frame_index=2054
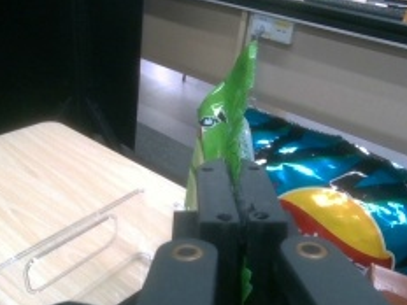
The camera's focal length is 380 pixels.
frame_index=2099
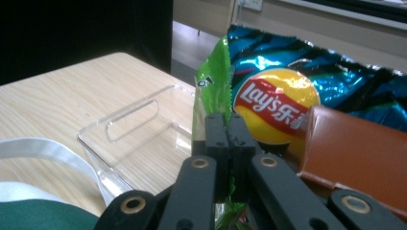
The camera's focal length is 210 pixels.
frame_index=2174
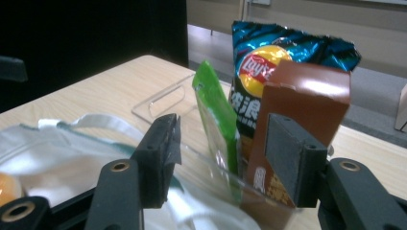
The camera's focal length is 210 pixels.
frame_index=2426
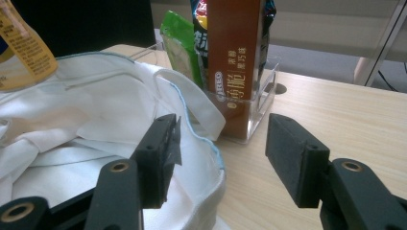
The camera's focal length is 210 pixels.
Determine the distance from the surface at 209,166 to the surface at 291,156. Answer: about 6.1 centimetres
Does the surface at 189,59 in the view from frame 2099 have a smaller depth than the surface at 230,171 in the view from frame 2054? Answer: no
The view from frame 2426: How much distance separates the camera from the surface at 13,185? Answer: about 25.5 centimetres
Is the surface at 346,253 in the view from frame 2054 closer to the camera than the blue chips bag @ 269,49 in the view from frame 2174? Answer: yes
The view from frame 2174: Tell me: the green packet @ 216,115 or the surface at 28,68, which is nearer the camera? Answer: the green packet @ 216,115
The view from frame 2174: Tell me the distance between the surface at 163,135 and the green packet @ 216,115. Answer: about 13.0 centimetres
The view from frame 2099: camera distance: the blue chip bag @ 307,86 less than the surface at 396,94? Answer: no
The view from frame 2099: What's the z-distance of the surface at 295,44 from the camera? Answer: about 15.3 centimetres
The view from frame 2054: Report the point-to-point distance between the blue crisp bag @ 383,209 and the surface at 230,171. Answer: about 8.4 centimetres
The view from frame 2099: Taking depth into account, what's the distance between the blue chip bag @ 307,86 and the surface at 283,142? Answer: about 4.2 centimetres
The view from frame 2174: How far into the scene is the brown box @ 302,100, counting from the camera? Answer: about 13.7 centimetres
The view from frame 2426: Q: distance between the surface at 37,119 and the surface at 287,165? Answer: about 33.4 centimetres
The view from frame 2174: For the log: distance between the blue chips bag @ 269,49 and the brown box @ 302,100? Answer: about 10.6 centimetres
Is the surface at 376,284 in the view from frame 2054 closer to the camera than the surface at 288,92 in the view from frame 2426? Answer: yes
